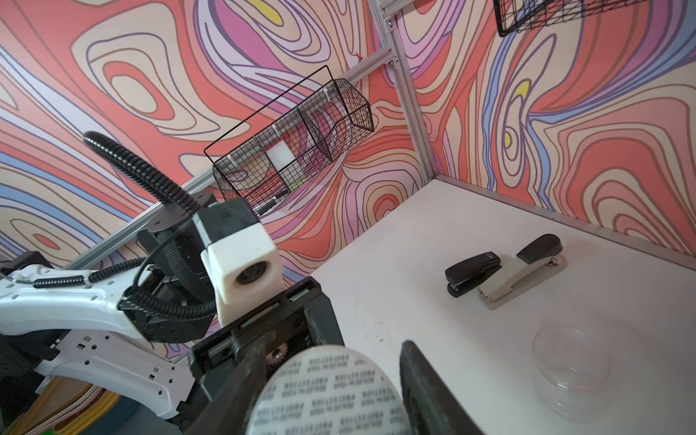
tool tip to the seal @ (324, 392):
1.6 cm.
